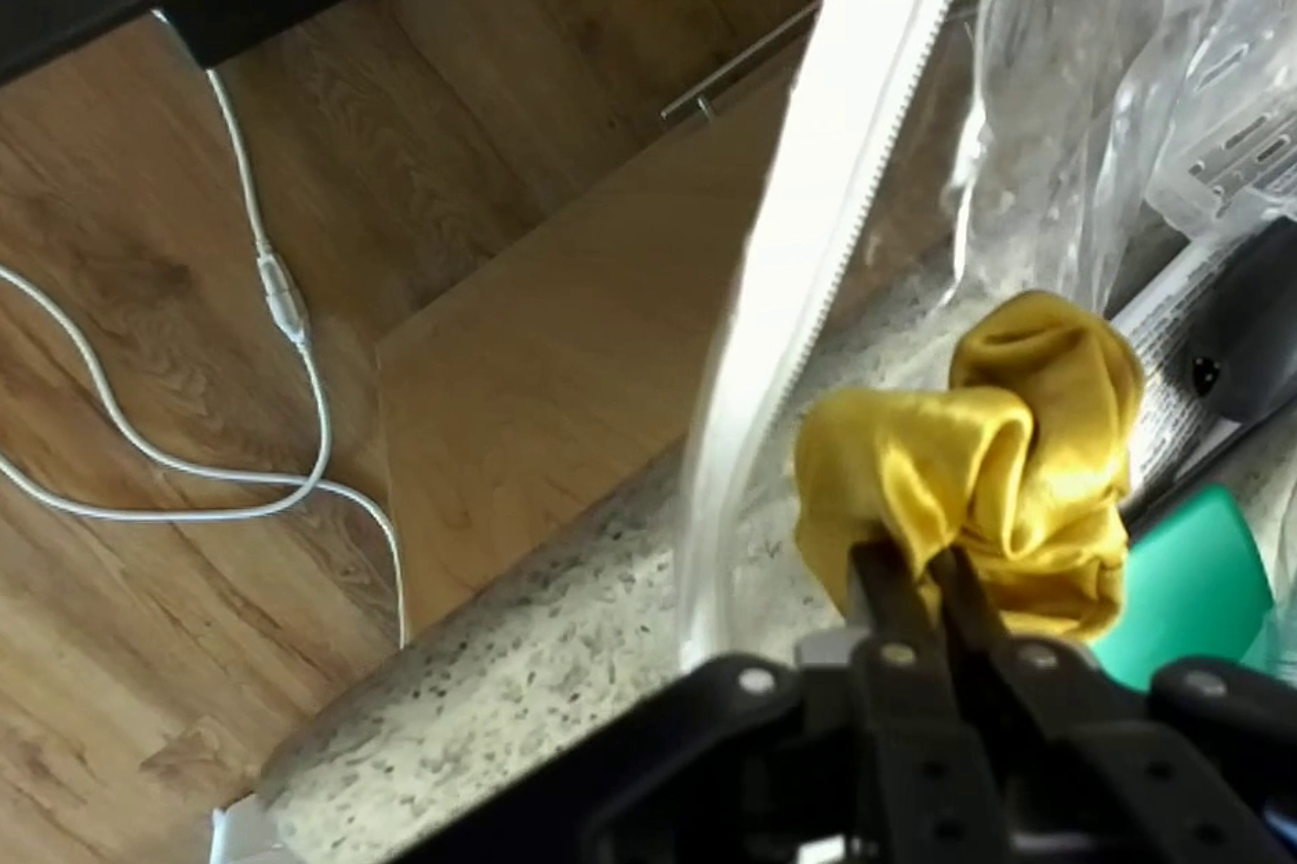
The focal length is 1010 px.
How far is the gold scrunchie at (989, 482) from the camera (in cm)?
15.7
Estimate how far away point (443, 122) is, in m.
0.978
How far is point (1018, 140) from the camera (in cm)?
18.8
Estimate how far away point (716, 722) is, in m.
0.112
